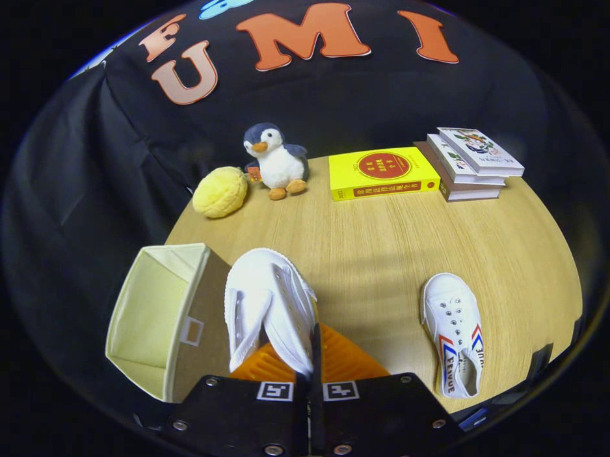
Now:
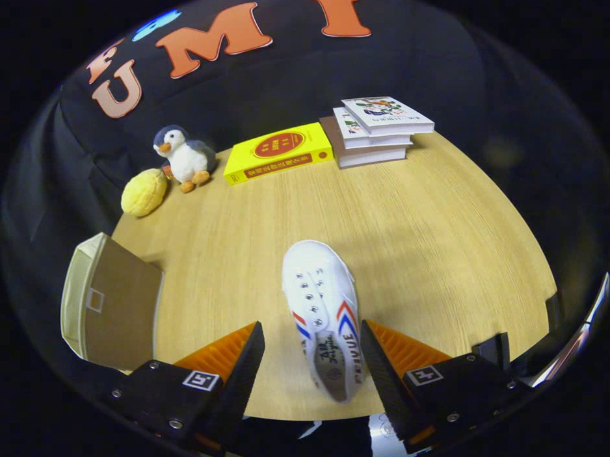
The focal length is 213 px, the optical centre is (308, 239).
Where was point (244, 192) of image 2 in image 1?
[353, 211]
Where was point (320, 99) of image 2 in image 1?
[409, 120]
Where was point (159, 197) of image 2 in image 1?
[240, 200]
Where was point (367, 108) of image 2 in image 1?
[466, 142]
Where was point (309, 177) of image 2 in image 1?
[420, 205]
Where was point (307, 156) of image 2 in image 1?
[417, 184]
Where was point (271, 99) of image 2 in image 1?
[365, 114]
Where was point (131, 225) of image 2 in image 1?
[199, 225]
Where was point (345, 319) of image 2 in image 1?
[478, 338]
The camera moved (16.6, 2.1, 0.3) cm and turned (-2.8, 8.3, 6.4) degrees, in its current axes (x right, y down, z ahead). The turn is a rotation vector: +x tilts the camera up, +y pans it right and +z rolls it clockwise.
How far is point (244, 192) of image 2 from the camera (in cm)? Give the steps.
Match in image 1: (353, 211)
Lens distortion: too large to triangulate
Estimated depth ≈ 44.7 cm
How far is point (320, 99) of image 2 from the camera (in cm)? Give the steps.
Match in image 1: (409, 120)
Lens distortion: too large to triangulate
Estimated depth ≈ 53.7 cm
